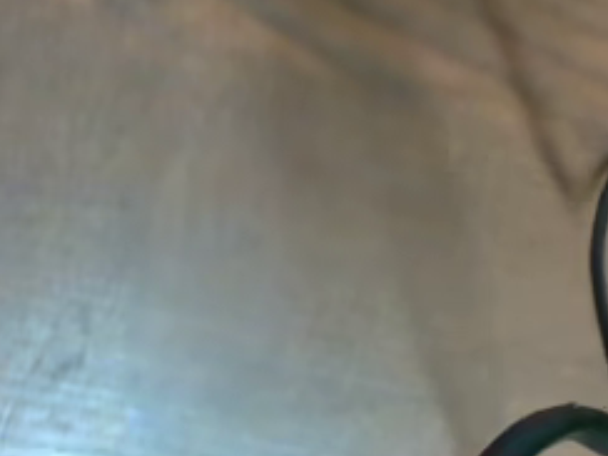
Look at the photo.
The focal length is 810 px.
Query: What's the camera's distance to pixel (519, 105) (m)?
Result: 0.268 m
Query: how far away is pixel (439, 320) from the camera in this shot
Answer in m.
Result: 0.270 m
Query: Find the distance between pixel (462, 327) and the camera. Answer in m.
Result: 0.270 m
Query: How far from pixel (439, 320) is pixel (46, 340) (m)?
Result: 0.122 m
Query: I'd like the distance from the camera to pixel (576, 1). Answer in m.
Result: 0.268 m
